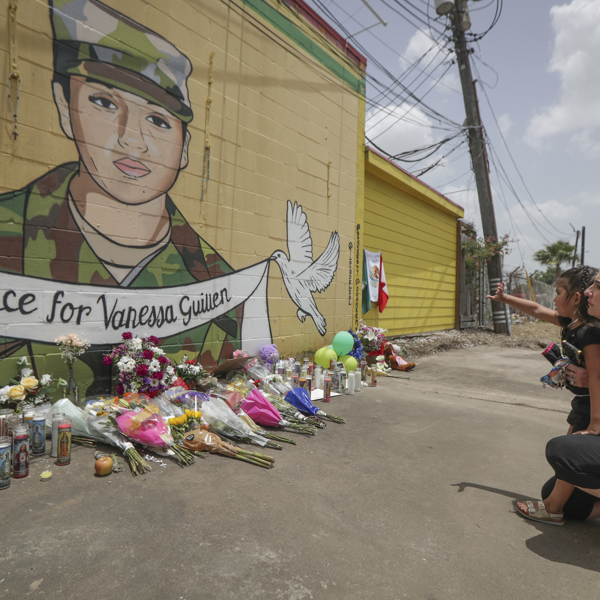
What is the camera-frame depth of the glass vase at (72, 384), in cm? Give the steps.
Edges: (71, 362), (72, 402)
True size across the view ≈ 36.0 cm
Size in pixels = √((72 − 71)² + (402 − 362)²) = 40 px
Focal length ≈ 440 px
Depth = focal length × true size / size in pixels = 440 × 36.0 / 40 = 396.0 cm
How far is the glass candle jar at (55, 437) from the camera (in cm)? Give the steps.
Edges: (60, 412), (51, 456)
True size across the view ≈ 33.1 cm
Size in pixels = √((60 − 51)² + (456 − 412)²) = 45 px
Depth = focal length × true size / size in pixels = 440 × 33.1 / 45 = 323.6 cm
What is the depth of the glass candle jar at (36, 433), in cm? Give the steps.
Edges: (37, 411), (37, 455)
True size across the view ≈ 32.0 cm
Size in pixels = 455 − 411 = 44 px
Depth = focal length × true size / size in pixels = 440 × 32.0 / 44 = 320.0 cm
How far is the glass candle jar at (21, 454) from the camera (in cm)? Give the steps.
Edges: (21, 423), (20, 478)
True size across the view ≈ 35.2 cm
Size in pixels = √((21 − 20)² + (478 − 423)²) = 55 px
Depth = focal length × true size / size in pixels = 440 × 35.2 / 55 = 281.6 cm
